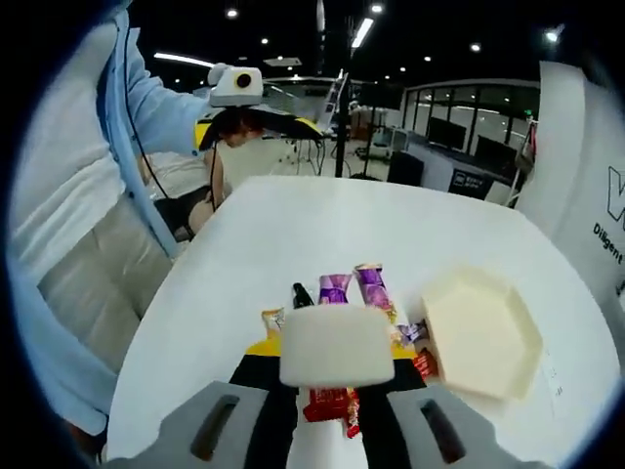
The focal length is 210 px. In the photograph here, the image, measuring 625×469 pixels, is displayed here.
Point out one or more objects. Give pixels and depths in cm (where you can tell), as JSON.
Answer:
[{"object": "red packet", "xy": [330, 403]}, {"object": "tray", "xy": [479, 334], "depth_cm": 19.7}]

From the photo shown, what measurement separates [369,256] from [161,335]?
32.6cm

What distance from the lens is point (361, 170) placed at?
3384mm

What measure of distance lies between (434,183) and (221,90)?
2.342 metres

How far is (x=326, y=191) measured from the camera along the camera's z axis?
0.541 metres

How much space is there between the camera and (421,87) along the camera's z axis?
152.72 inches

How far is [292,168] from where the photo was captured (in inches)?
128.39

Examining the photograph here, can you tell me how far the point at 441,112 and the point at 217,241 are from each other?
17.701 feet

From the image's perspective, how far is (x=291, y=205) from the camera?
459 mm

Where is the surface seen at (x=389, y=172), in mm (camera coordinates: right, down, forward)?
(906, -991, 2648)

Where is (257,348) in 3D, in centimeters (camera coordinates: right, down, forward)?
(-3.1, 4.8, 8.3)

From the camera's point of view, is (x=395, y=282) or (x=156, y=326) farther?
(x=395, y=282)

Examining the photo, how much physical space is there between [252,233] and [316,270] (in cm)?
14.9

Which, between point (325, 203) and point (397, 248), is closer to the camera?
point (397, 248)

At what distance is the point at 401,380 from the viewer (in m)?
0.062

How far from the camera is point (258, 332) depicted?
206mm

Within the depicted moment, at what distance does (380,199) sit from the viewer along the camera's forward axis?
521 millimetres

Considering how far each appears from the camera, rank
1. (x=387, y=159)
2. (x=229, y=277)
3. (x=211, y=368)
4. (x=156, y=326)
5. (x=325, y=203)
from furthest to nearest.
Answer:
(x=387, y=159), (x=325, y=203), (x=229, y=277), (x=156, y=326), (x=211, y=368)
